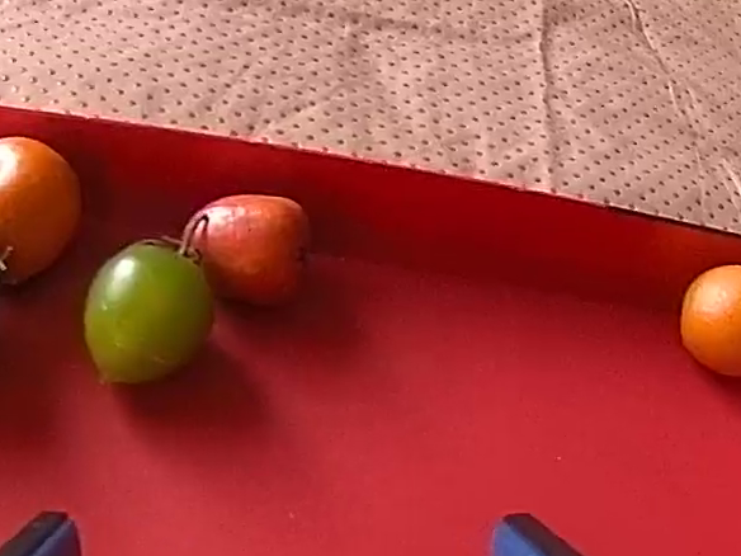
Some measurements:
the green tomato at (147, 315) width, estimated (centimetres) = 3.0
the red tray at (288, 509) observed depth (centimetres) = 21.6
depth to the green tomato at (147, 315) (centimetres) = 21.8
